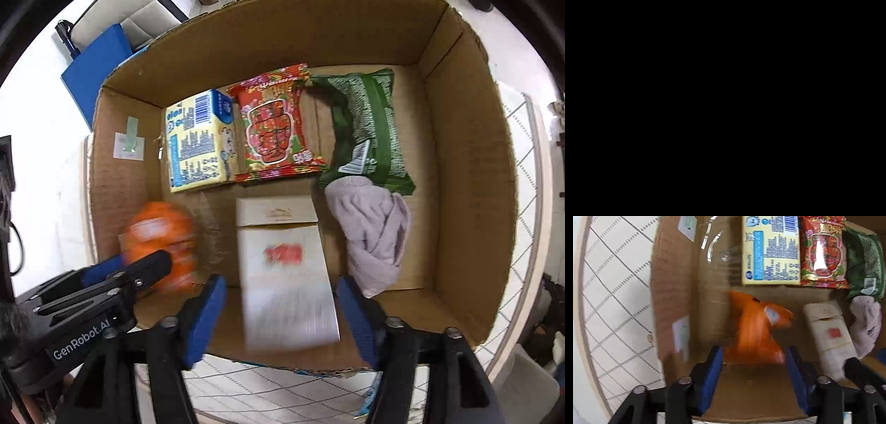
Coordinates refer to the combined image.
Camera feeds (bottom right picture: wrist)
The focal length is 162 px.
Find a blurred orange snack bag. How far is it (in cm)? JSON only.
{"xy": [754, 330], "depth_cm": 15.6}
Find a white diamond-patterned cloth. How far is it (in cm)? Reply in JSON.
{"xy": [615, 285], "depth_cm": 19.1}
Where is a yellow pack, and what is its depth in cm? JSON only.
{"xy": [770, 244], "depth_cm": 15.4}
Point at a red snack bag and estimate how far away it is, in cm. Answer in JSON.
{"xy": [823, 251], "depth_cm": 18.6}
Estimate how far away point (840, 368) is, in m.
0.157
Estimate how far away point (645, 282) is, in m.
0.198
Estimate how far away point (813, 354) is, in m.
0.231
